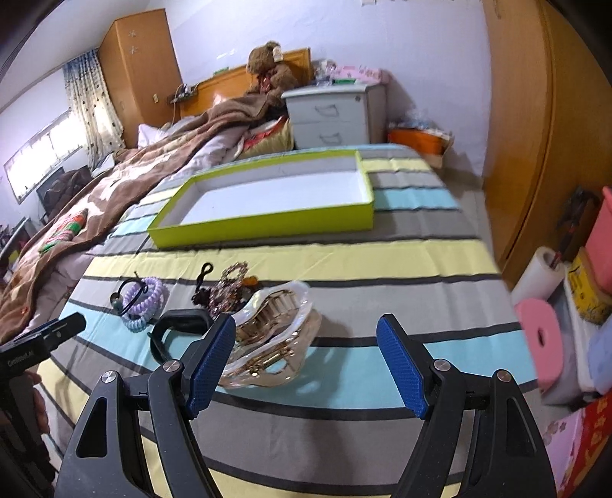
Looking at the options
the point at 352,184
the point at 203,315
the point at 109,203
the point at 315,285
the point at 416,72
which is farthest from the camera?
the point at 416,72

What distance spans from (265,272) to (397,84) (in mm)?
1366

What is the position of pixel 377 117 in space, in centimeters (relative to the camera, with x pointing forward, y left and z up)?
(94.9, -34.9, 66.8)

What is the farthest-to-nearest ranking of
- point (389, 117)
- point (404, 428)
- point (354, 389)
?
point (389, 117) → point (354, 389) → point (404, 428)

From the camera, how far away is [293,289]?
0.151 metres

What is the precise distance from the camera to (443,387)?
5.8cm

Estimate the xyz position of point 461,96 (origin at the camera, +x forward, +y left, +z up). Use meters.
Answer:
(0.839, -0.858, 0.875)

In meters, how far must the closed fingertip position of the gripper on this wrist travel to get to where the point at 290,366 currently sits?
0.033

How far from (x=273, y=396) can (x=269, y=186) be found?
28.2 cm

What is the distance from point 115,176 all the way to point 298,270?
1692 mm

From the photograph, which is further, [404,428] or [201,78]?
[201,78]

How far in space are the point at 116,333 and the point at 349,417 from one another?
24.1 centimetres

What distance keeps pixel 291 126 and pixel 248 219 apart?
98.6cm

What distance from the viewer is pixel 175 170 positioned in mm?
720

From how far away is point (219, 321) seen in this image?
0.326 feet

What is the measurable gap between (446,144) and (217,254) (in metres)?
1.194

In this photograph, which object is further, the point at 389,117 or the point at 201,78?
the point at 201,78

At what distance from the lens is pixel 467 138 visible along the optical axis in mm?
982

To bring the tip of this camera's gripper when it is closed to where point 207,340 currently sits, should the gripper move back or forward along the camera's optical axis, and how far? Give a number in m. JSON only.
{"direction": "back", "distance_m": 0.044}

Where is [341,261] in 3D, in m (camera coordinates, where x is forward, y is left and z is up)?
(0.209, -0.033, -0.004)

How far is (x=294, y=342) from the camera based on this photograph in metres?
0.134

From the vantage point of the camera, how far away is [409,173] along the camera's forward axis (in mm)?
308

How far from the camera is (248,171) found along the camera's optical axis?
1.146ft

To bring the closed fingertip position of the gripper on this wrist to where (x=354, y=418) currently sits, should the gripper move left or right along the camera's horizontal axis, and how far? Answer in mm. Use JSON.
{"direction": "right", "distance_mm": 29}

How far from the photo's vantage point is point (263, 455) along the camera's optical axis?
10.5 cm

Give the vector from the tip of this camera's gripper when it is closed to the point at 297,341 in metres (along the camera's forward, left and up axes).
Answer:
(0.007, 0.005, -0.015)

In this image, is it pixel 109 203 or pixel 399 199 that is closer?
pixel 399 199
